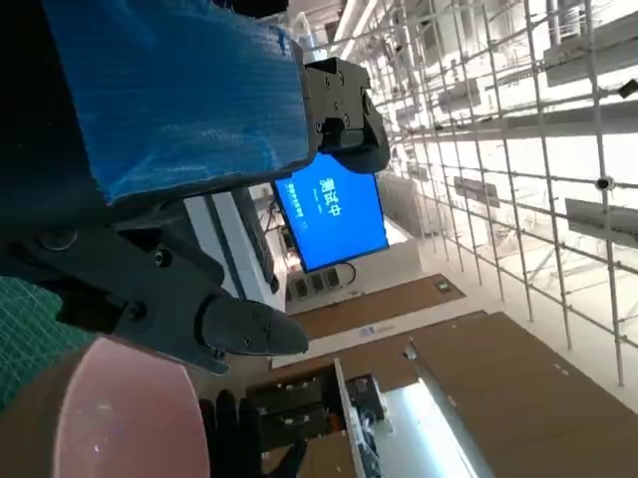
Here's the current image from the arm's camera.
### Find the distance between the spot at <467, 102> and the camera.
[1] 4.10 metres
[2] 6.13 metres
1

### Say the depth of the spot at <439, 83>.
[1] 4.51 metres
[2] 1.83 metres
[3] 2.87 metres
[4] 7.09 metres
1

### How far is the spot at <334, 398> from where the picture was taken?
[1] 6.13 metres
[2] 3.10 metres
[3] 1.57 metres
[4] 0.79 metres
2

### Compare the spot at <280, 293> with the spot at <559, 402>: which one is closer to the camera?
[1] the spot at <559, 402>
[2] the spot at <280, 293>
2

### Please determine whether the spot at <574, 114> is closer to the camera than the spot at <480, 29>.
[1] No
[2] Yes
2

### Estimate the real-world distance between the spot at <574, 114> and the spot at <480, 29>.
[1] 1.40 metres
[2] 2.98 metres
1

